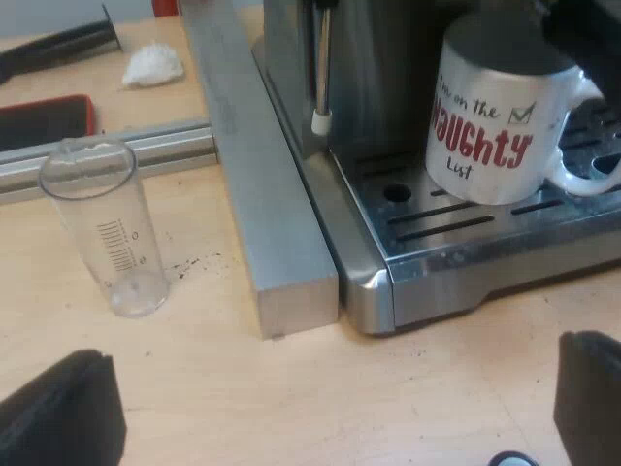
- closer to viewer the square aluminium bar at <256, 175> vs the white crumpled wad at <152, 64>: square aluminium bar
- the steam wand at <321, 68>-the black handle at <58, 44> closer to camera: steam wand
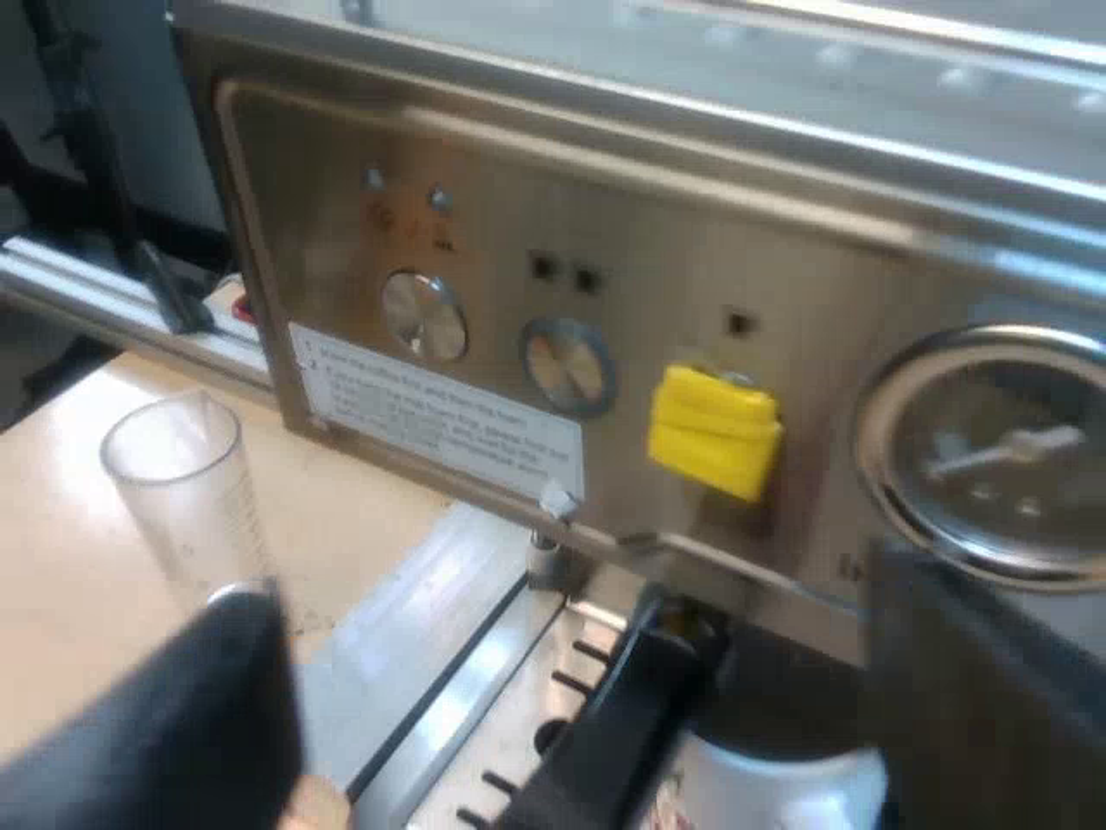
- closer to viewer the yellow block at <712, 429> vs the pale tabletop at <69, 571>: yellow block
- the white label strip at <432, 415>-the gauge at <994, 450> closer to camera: gauge
